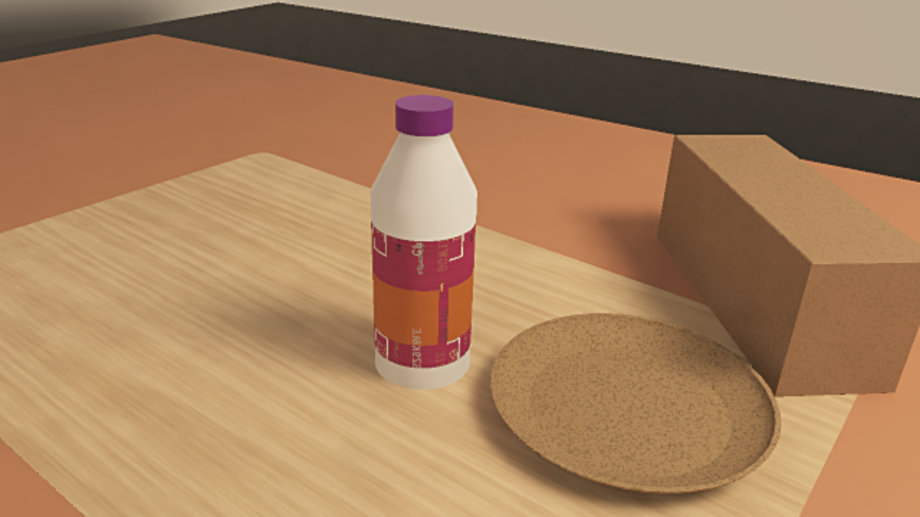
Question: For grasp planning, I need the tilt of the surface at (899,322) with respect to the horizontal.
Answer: ~90 degrees

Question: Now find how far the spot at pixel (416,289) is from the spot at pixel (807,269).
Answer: ~20.8 cm

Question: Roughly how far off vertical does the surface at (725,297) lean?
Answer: ~0 degrees

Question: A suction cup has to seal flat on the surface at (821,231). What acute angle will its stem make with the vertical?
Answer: ~0 degrees

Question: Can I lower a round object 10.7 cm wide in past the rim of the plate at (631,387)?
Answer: yep

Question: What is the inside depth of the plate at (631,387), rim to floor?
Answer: ~1.3 cm

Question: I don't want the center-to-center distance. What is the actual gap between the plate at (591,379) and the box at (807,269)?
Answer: ~1.1 cm

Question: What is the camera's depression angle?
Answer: ~28 degrees

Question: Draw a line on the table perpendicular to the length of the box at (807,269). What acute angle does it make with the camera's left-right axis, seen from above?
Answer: ~6 degrees

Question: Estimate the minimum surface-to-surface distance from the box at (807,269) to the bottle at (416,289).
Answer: ~17.3 cm

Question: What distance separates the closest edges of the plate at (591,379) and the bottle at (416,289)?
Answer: ~1.8 cm

